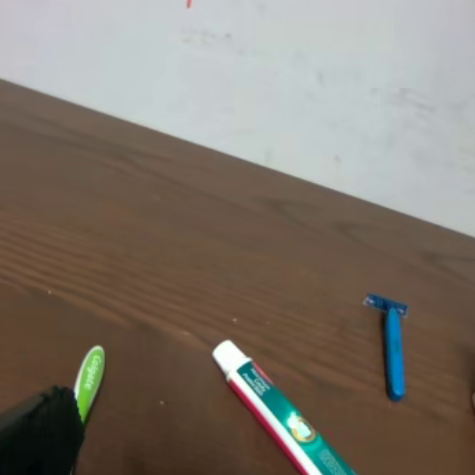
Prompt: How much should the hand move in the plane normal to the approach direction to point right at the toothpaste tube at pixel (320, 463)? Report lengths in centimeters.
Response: Right: 2 centimeters, then down: 15 centimeters.

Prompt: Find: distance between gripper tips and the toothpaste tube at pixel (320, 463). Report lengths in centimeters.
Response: Approx. 18 centimeters.

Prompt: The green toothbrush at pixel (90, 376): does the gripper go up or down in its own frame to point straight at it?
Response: Down.

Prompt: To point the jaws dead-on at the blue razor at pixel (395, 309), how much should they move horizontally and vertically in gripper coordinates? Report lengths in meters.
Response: Right: 0.10 meters, then down: 0.15 meters.

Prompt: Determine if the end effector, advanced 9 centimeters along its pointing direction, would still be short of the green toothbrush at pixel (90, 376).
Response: Yes.

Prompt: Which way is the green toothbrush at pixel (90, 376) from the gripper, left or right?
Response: Left.

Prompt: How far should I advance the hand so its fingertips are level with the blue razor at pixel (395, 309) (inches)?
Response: Approx. 11 inches.

